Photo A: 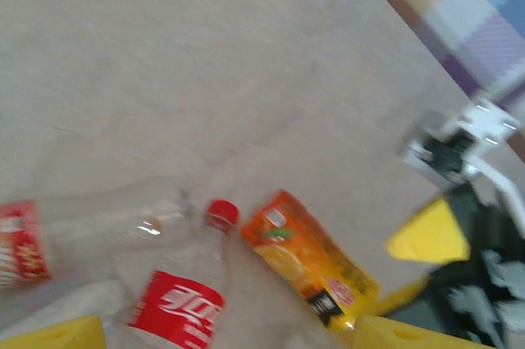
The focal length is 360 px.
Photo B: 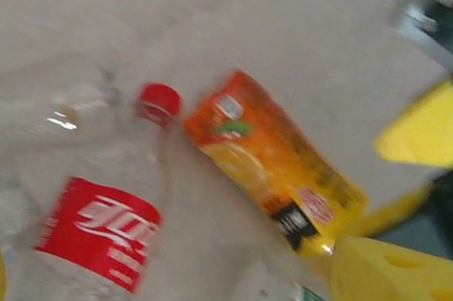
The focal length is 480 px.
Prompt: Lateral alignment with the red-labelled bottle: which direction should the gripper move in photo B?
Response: left

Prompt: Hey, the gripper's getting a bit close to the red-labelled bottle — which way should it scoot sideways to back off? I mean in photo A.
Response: right

